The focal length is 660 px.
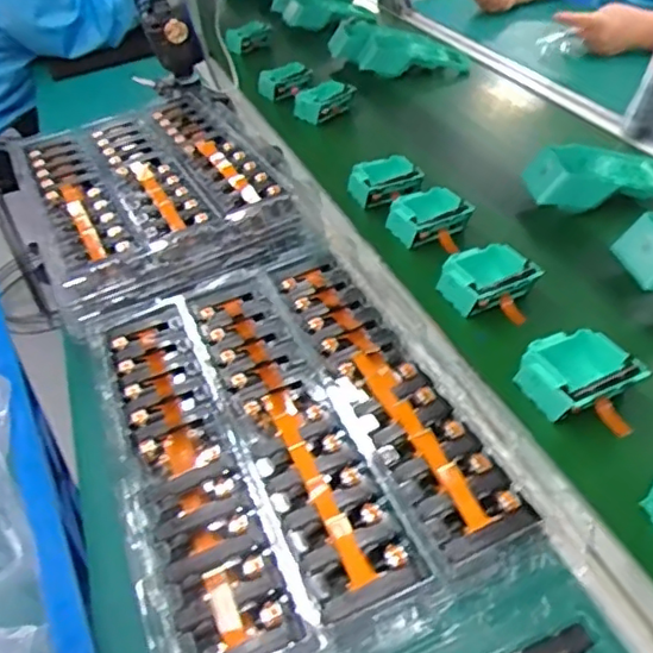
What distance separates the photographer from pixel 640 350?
24.05 inches

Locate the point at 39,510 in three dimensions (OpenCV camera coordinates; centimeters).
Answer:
(-19.6, 12.6, 45.7)

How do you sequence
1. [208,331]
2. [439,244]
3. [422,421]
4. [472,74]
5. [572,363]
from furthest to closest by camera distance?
1. [472,74]
2. [439,244]
3. [208,331]
4. [572,363]
5. [422,421]

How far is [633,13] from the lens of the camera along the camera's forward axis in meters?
1.063

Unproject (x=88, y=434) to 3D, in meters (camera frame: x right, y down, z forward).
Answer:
(-0.196, 0.089, 0.551)

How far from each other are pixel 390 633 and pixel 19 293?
2.002m

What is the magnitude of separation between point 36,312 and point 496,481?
1.752 m

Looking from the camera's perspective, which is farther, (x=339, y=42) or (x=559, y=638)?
(x=339, y=42)

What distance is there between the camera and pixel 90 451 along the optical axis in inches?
21.33

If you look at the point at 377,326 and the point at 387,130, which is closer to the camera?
the point at 377,326

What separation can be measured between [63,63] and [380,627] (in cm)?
130.1

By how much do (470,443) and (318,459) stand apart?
11.0 cm

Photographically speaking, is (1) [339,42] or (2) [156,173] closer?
(2) [156,173]

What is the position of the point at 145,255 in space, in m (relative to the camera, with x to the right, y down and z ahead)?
(-0.177, -0.070, 0.647)

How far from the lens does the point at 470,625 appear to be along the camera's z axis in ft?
1.347

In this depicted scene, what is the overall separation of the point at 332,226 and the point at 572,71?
0.710 metres

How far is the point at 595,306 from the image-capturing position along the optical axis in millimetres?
666

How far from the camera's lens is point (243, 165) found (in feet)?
2.499

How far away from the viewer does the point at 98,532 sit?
493mm

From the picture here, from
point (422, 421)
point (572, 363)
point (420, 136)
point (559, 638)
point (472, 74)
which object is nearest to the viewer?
point (559, 638)

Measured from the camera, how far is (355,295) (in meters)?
0.621

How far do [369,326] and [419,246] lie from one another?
0.200 metres

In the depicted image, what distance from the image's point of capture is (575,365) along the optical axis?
54.8cm
